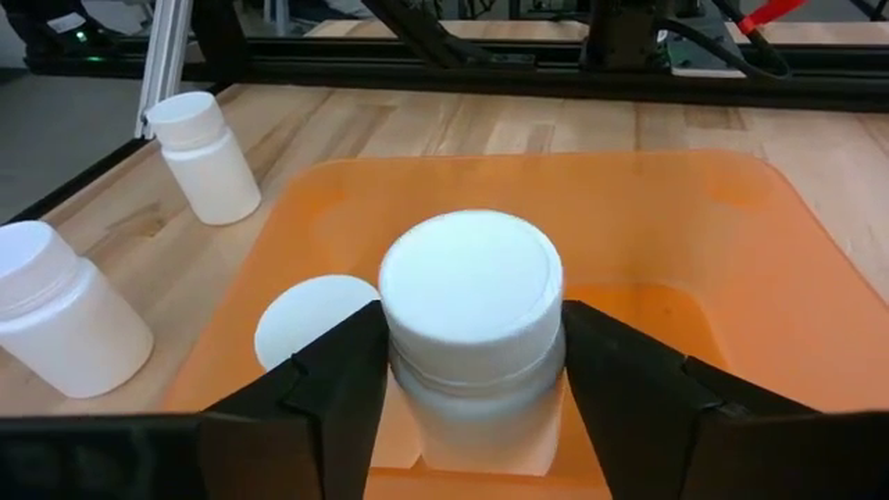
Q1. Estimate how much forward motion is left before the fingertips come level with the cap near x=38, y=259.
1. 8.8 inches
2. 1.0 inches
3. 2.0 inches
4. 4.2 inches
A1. 3

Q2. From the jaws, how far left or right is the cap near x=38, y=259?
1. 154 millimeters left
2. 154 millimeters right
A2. 1

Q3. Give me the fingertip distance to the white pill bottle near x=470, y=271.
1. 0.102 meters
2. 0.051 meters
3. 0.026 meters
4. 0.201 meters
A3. 3

